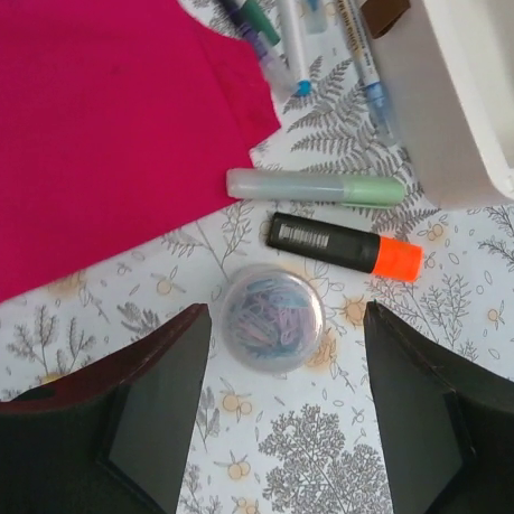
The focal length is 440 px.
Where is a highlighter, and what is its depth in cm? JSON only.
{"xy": [344, 248], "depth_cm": 29.1}
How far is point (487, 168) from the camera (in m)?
0.241
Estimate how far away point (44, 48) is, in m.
0.250
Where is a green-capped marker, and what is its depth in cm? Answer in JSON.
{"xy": [315, 187], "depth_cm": 27.6}
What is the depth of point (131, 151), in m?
0.265
